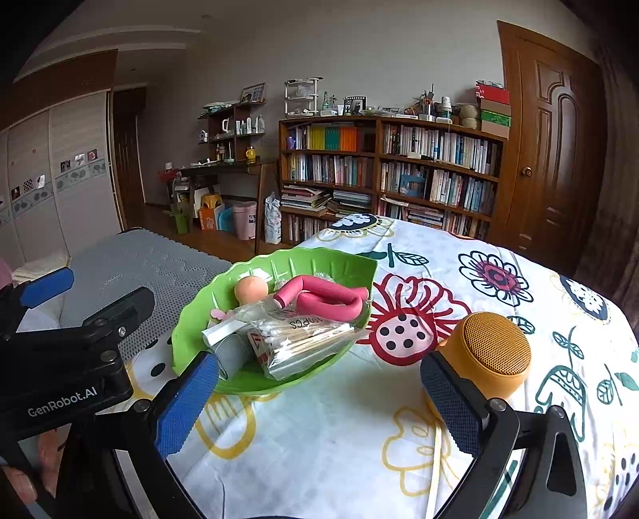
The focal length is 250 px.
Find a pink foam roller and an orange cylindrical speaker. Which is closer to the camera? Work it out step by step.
Pink foam roller: pixel (326, 296), depth ≈ 23.0 cm
Orange cylindrical speaker: pixel (485, 355), depth ≈ 12.6 cm
Compare the depths: 12.6 < 23.0
Closer to the camera: orange cylindrical speaker
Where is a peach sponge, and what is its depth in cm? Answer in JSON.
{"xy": [251, 290], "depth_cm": 25.6}
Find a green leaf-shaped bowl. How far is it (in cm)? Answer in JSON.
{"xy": [192, 319], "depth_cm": 22.2}
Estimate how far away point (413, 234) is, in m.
0.469
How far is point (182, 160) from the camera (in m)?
2.646
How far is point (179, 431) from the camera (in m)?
0.064
